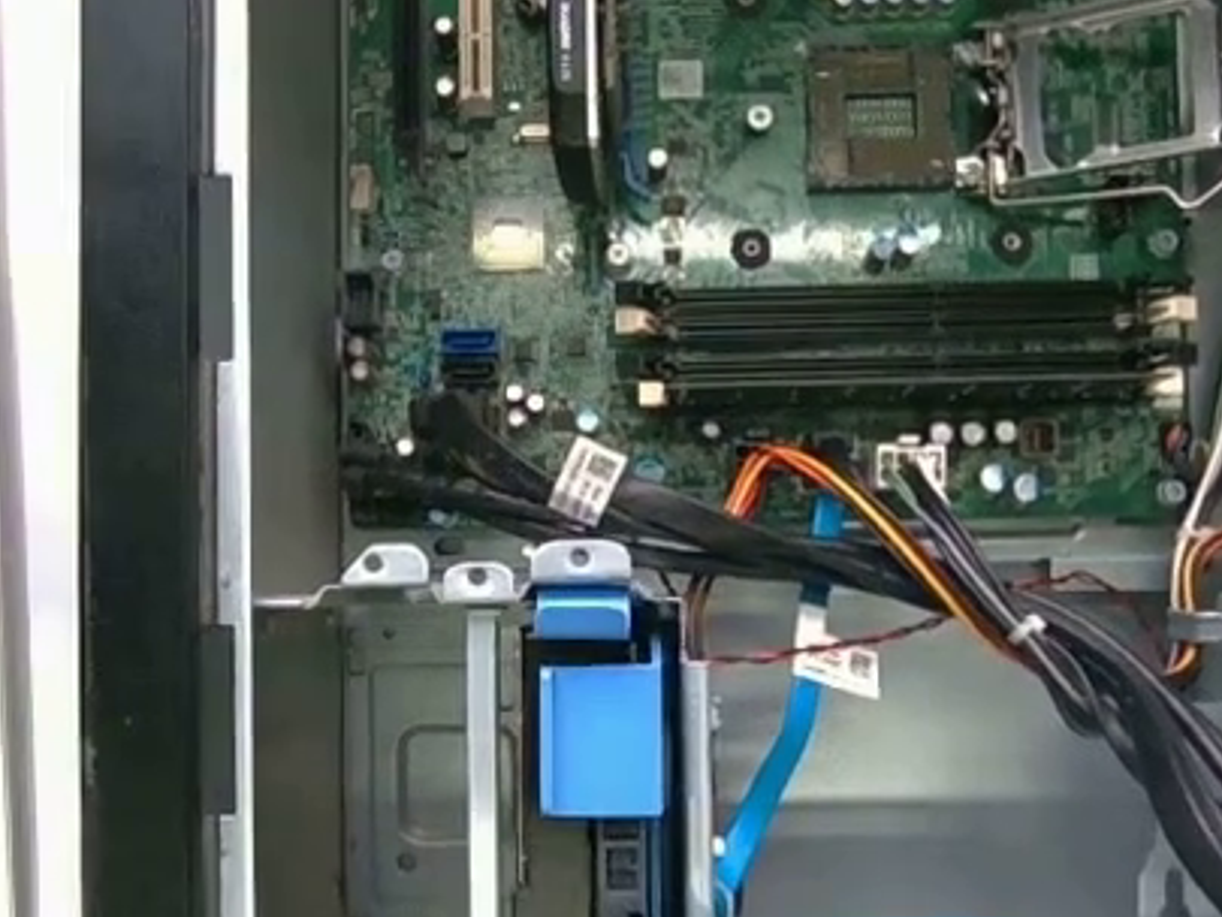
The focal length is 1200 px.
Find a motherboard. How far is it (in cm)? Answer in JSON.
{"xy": [755, 122], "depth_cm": 34.9}
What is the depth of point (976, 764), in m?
0.36
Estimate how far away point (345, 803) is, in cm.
36.4
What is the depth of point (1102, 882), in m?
0.35
